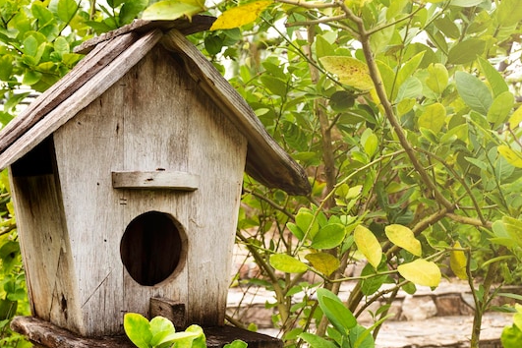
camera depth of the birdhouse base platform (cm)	85.3
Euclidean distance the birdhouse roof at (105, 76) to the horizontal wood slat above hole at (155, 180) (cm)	10.4
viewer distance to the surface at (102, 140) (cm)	87.6
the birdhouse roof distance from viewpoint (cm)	85.6
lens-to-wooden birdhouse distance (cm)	88.1
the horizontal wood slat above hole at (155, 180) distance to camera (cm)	89.1
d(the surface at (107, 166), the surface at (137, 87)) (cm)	7.9
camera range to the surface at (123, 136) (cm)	88.8
